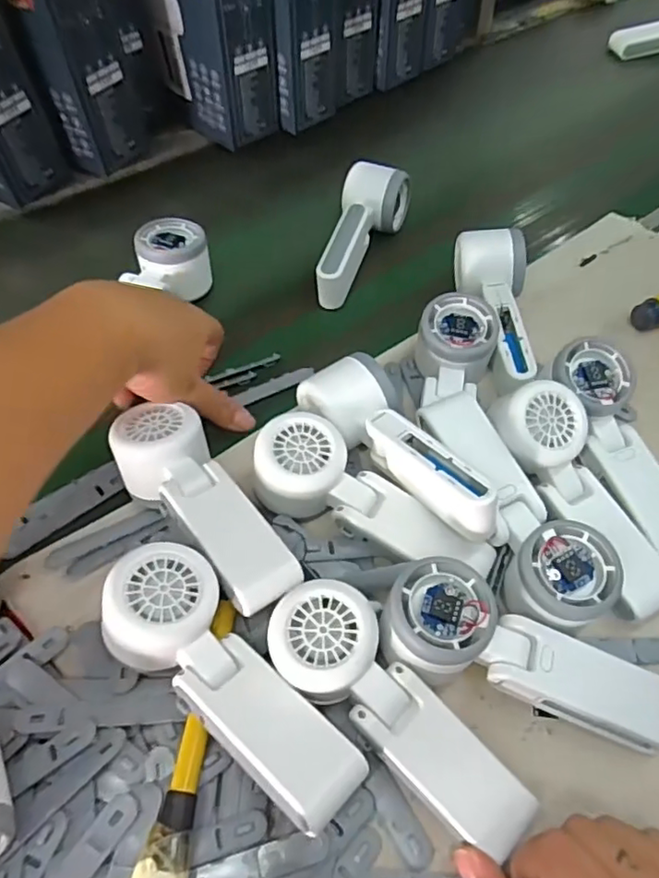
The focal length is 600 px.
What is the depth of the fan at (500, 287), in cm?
49.1
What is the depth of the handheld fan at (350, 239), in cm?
55.8
